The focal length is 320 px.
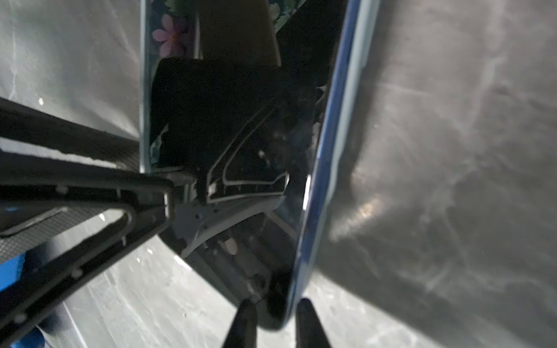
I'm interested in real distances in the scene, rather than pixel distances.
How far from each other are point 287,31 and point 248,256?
0.232 feet

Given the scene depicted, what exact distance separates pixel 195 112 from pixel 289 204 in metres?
0.04

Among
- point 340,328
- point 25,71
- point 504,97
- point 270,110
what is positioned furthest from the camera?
point 25,71

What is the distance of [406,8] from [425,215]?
50 mm

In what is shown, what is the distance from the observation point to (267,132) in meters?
0.10

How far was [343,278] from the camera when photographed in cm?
10.8

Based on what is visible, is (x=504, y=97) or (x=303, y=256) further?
(x=303, y=256)

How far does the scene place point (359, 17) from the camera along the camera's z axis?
7.2cm

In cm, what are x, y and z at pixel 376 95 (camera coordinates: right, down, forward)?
(2.6, -2.0, 8.3)

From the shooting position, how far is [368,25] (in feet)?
0.24

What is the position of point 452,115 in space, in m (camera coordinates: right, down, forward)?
(0.041, -0.013, 0.076)

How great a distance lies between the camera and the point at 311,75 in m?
0.09

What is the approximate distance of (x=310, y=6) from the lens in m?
0.08

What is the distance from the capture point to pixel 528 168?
7.2 centimetres

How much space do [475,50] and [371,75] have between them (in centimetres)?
2.3

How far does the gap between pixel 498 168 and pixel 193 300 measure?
13.5cm

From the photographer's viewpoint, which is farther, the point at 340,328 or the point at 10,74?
the point at 10,74

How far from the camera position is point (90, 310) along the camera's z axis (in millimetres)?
227

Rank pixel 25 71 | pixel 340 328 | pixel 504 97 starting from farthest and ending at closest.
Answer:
1. pixel 25 71
2. pixel 340 328
3. pixel 504 97

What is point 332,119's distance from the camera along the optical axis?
8.3cm

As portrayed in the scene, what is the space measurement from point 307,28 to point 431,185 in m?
0.05

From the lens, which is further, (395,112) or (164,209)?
(164,209)

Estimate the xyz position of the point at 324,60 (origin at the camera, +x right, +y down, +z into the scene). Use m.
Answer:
(0.012, -0.028, 0.082)
